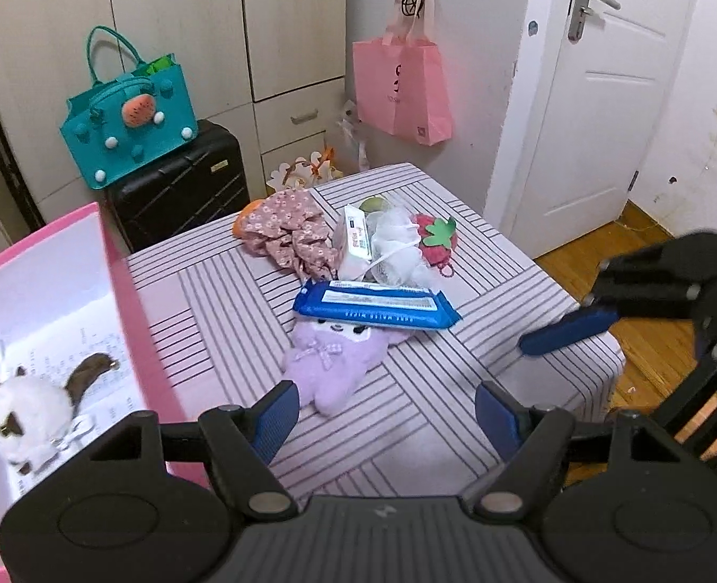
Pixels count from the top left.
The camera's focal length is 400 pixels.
Depth of the pink tote at (405, 90) from the viewer? Answer in mm. Tell me briefly. Answer: Close to 916 millimeters.
What is the distance between the striped table at (421, 435) and the small white wipes pack at (355, 236), measured point to point? Answer in mm. Tell me briefly. Answer: 188 millimeters or so.
nearer the camera? the small white wipes pack at (355, 236) or the striped table at (421, 435)
Answer in a sentence. Answer: The striped table is the nearer one.
Determine whether point (461, 13) is positioned at a distance of less than 1000 millimeters from the camera. True or false? Answer: True
